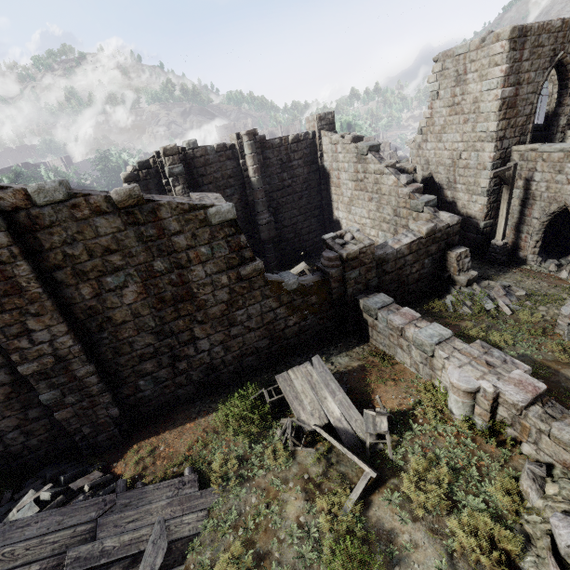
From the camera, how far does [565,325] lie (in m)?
9.20

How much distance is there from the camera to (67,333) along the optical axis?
23.9 feet

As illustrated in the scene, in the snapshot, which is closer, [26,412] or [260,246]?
[26,412]

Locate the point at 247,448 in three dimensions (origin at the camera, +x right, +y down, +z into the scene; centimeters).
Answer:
(-98, 430, 783)

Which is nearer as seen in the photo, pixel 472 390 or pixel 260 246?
pixel 472 390

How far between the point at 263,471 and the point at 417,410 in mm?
4217

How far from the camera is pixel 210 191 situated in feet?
55.1

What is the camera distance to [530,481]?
5.65 metres

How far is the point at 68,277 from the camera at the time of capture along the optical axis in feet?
23.7

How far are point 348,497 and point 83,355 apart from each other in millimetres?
7110

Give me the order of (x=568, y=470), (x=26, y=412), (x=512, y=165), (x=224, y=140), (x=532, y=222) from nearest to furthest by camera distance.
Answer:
1. (x=568, y=470)
2. (x=26, y=412)
3. (x=512, y=165)
4. (x=532, y=222)
5. (x=224, y=140)

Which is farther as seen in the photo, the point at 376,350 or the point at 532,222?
the point at 532,222

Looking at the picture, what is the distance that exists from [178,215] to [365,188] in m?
11.1

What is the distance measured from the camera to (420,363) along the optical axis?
8700mm

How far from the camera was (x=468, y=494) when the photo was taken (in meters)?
5.92

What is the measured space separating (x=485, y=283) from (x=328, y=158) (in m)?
11.0

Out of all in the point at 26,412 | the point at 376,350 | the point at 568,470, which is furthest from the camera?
the point at 376,350

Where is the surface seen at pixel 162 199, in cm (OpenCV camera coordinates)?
(-314, -219, 764)

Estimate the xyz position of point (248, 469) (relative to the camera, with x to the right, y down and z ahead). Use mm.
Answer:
(-893, 4542, 7351)

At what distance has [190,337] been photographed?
9.15m

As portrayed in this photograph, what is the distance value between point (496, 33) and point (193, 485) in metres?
19.2

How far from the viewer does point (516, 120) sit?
44.0ft

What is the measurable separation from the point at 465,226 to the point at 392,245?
7.82m
